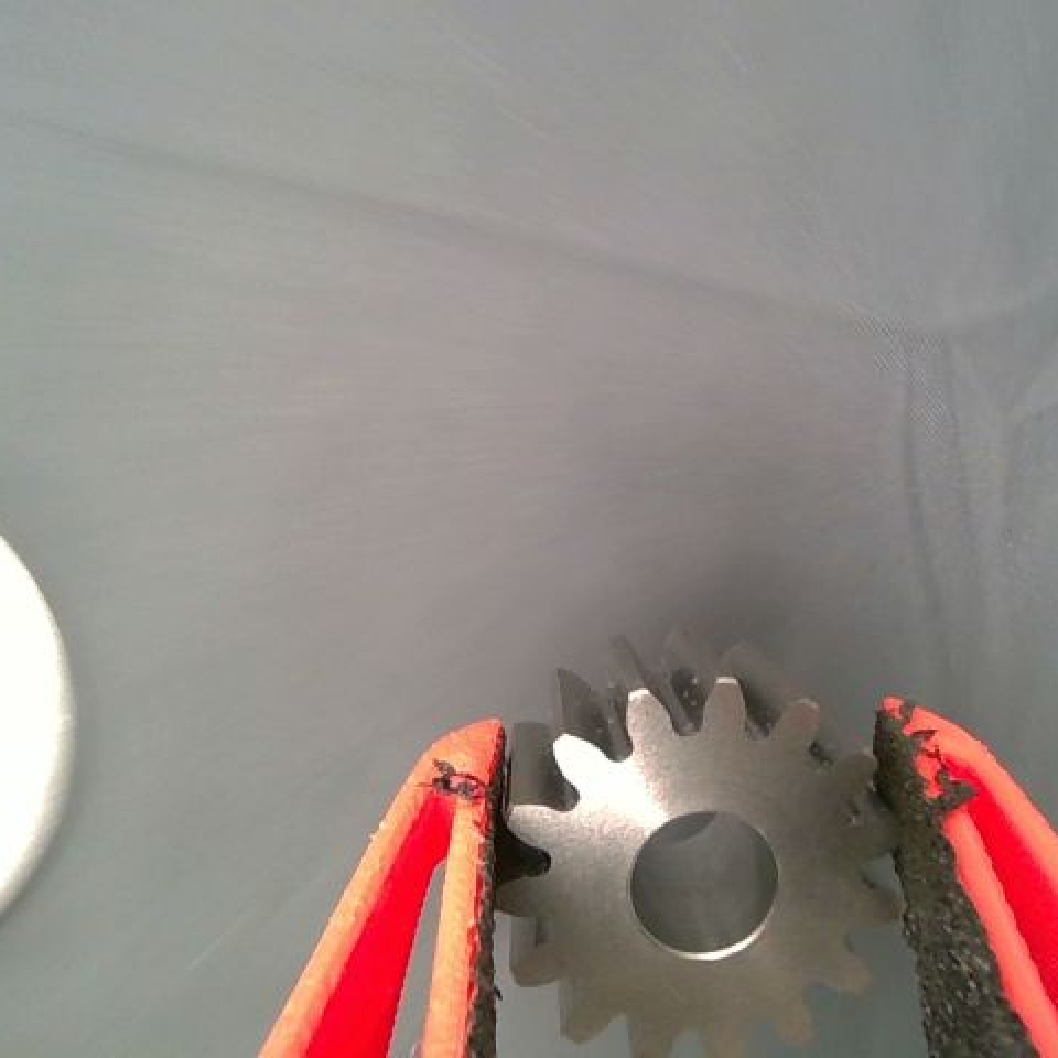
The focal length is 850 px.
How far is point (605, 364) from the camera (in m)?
0.211
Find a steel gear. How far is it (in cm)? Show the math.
Pixel: (708, 783)
Endpoints: (537, 849), (894, 838)
Size in the image = √((894 − 537)² + (849 − 838)²) = 357 px
True size ≈ 3.5 cm
Depth = focal length × true size ÷ size in the image = 850 × 3.5 ÷ 357 = 8.3 cm
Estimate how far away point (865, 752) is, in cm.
8.5
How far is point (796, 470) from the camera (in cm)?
21.4
